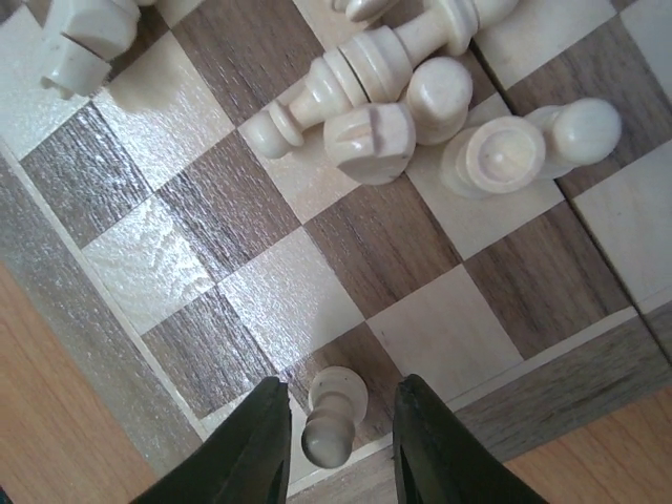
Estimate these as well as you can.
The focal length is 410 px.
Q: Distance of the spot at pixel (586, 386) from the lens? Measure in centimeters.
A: 10.5 cm
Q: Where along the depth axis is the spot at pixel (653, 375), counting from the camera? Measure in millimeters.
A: 102 mm
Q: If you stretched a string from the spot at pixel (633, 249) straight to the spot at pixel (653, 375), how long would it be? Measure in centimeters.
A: 3.3 cm
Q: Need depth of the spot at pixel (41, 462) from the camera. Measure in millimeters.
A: 164 mm
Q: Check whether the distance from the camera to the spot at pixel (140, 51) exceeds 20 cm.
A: no
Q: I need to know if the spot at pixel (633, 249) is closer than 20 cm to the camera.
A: yes
